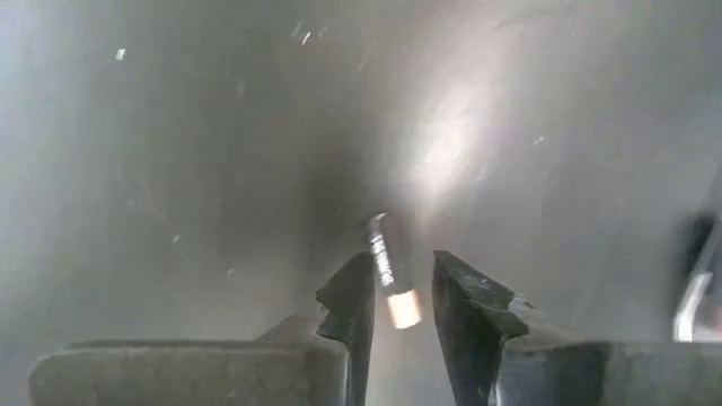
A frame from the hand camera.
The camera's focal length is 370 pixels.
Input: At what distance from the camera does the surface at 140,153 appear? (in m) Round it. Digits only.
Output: 0.14
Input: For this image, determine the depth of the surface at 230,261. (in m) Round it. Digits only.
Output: 0.14
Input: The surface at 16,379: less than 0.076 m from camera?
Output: No.
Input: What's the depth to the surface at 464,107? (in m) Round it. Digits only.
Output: 0.14
